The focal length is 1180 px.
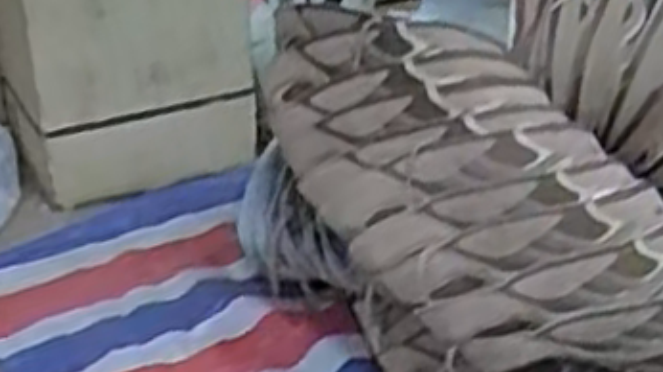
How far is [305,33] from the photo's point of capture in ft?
3.50

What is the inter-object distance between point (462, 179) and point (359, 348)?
1.069 feet

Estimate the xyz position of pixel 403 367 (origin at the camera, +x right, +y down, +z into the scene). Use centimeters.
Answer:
(7.1, 18.0, 118.1)

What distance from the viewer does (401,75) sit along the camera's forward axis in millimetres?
991

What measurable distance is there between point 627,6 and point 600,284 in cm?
26.5

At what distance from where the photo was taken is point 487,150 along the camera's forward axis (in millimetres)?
956

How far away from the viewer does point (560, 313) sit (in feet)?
3.07

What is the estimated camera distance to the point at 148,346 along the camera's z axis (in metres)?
1.26

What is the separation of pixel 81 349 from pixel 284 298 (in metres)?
0.23

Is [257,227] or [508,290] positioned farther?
[257,227]

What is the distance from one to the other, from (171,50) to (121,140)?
0.519 ft

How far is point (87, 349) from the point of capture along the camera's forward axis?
4.268 ft

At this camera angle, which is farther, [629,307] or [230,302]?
[230,302]

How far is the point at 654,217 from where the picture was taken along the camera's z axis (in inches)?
37.21

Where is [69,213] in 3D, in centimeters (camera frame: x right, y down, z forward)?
(-32.7, 3.5, 146.1)

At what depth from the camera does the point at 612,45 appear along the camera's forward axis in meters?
1.04

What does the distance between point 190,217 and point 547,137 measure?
62.8 cm

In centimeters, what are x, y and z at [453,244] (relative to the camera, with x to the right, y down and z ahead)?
(9.7, 4.7, 95.0)

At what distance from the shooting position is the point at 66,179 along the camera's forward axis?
1.46 metres

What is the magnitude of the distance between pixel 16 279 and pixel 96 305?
104mm
